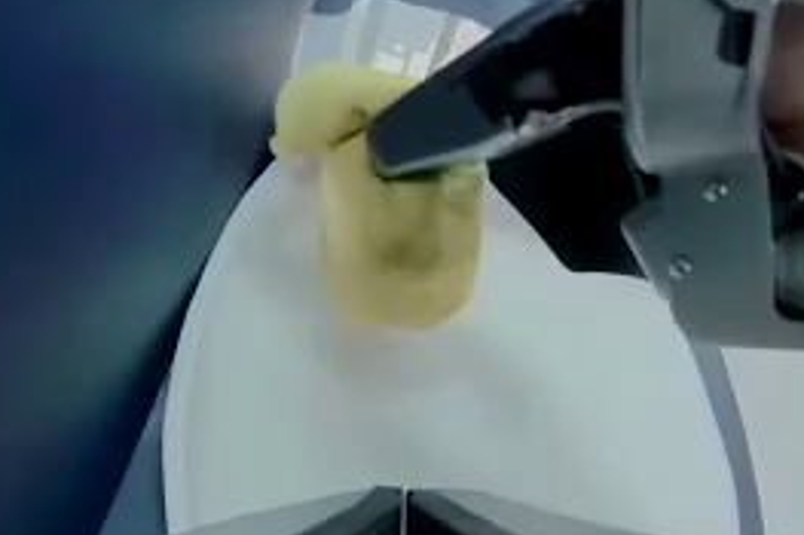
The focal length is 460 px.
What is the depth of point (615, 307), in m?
0.285
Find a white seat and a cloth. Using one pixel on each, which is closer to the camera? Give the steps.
White seat: pixel (466, 411), depth ≈ 21.3 cm
Cloth: pixel (402, 209), depth ≈ 17.9 cm
Comparison: 17.9 < 21.3
Answer: cloth
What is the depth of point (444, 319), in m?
0.192
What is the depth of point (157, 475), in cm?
16.4
